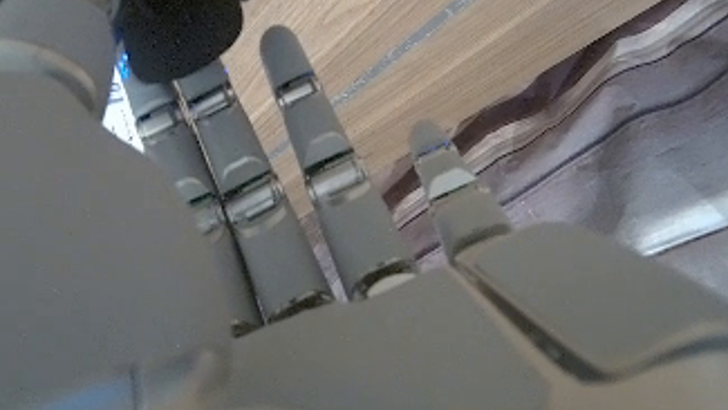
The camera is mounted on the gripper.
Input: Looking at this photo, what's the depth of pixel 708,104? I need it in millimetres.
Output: 552mm
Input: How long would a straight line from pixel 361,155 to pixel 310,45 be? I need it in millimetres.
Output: 311mm
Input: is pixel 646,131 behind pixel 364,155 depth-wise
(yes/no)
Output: no
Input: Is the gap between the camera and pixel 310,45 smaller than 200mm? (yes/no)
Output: no
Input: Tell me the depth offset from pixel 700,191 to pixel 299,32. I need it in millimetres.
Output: -198mm
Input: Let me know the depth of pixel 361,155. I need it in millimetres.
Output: 669mm
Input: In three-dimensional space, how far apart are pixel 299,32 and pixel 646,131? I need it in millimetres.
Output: 397mm
